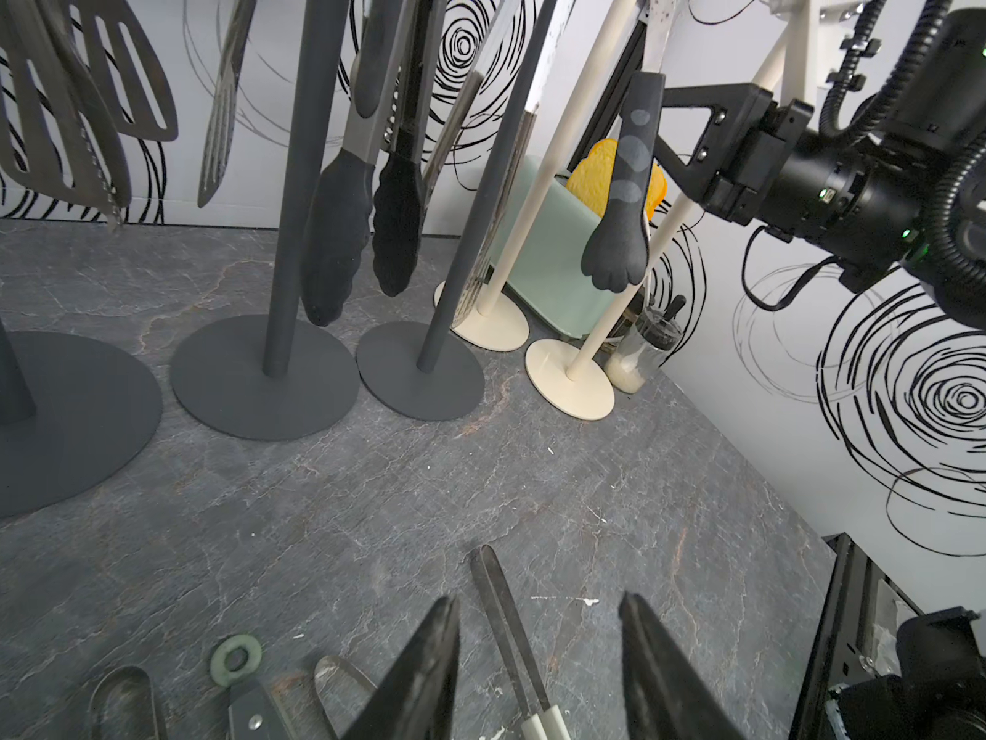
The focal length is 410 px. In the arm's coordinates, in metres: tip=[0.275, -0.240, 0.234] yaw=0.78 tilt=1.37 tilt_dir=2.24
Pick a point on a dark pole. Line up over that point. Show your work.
Dark pole: at (313, 52)
Going straight down, the gripper lands: below the image
Error right in the image ≈ -0.143 m
Error up in the image ≈ 0.232 m
Image right, in the arm's axes = (cos(yaw), sin(yaw)) = (cos(0.78), sin(0.78)) = (0.711, 0.703)
Image up, in the arm's axes = (-sin(yaw), cos(yaw)) = (-0.703, 0.711)
Move = error right * image right + error up * image up = -0.143 * (0.711, 0.703) + 0.232 * (-0.703, 0.711) = (-0.265, 0.064) m
Target = tip + move = (0.275, -0.240) + (-0.265, 0.064) = (0.010, -0.176) m
Distance to move = sqrt((-0.265)^2 + 0.064^2) = 0.273 m
Lined up to begin with (within 0.02 m)? 0.273 >= 0.02, so no
